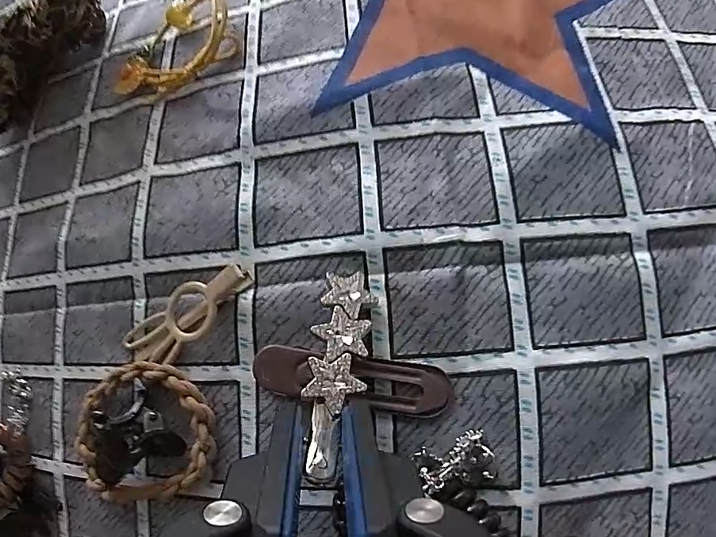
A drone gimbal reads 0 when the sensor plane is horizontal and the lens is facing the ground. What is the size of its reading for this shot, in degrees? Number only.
19
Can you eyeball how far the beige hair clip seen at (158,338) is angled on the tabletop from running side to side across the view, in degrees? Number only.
35
